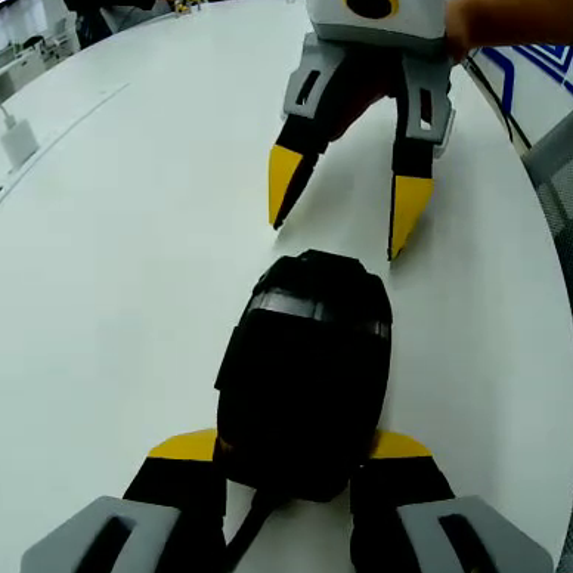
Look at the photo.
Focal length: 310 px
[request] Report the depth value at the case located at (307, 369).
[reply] Close to 0.078m.
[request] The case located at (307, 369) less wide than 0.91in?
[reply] No
